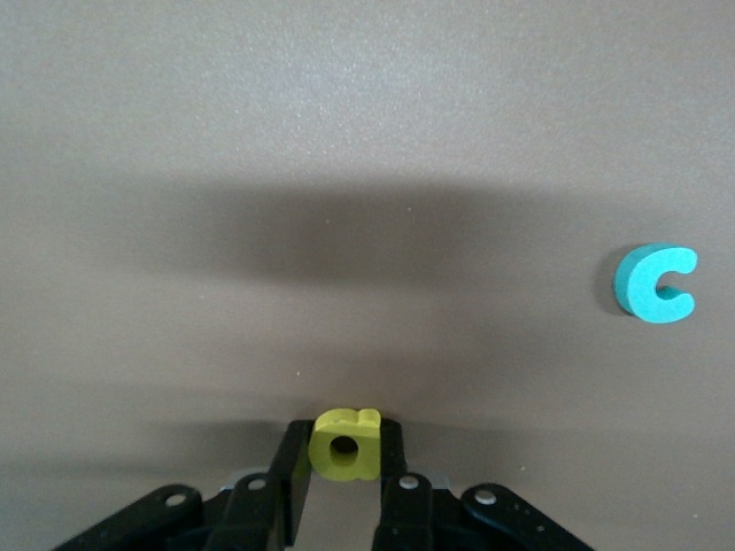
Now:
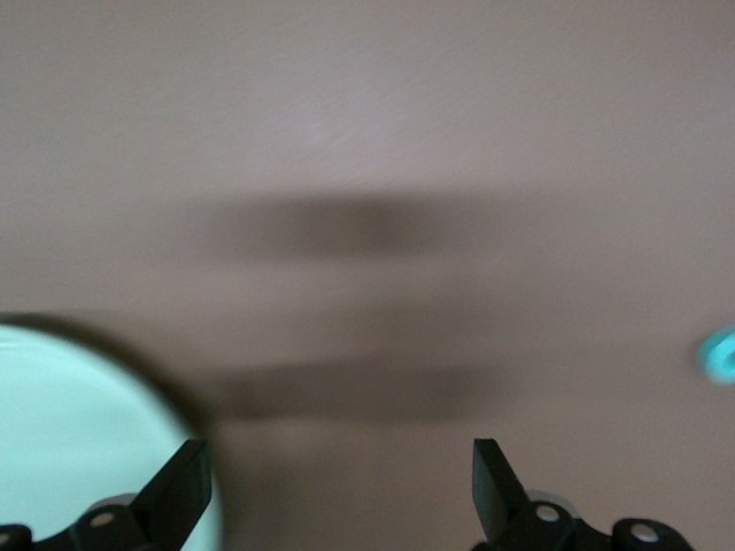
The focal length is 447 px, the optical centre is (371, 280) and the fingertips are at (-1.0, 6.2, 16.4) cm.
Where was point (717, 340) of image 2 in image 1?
[635, 260]
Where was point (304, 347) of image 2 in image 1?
out of view
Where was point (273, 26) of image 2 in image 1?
out of view
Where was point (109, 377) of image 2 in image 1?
out of view
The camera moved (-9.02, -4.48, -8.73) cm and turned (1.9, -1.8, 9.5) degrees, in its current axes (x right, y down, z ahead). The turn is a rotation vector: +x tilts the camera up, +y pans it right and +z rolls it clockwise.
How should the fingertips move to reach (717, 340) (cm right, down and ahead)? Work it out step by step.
Match in image 1: (635, 260)
Lens distortion: small
With the camera's turn undone = (635, 260) rotated by (-1.9, 1.8, -9.5) degrees = (648, 229)
Parallax in y = 229 - 340 = -111 px
Pixels from centre = 229 - 280 = -51 px
Depth = (focal length * move down - pixels from centre * move ahead) / parallax = (447 * (-4.48) - (-51) * (-8.73)) / (-111) = (-2002.56 - 445.23) / (-111) = -2447.79 / (-111) = 22.1 cm
Right of the camera ≈ 17.4 cm
Down from the camera ≈ 3.0 cm
From the fingertips = (right, down, depth) - fingertips = (17.4, 3.0, 22.1) - (-1.0, 6.2, 16.4) = (18.4, -3.2, 5.7) cm
Would the fingertips close on that exact spot? no
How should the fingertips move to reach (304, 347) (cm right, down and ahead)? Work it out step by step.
Match in image 1: out of view, so can't triangulate
Depth ≈ 22.4 cm
Right of the camera = (x - centre x) * depth / focal length = (304 - 371) * 22.4 / 447 = -3.4 cm
Down from the camera = (y - centre y) * depth / focal length = (347 - 280) * 22.4 / 447 = 3.4 cm
From the fingertips = (right, down, depth) - fingertips = (-3.4, 3.4, 22.4) - (-1.0, 6.2, 16.4) = (-2.4, -2.8, 6.0) cm
Would the fingertips close on that exact spot? no
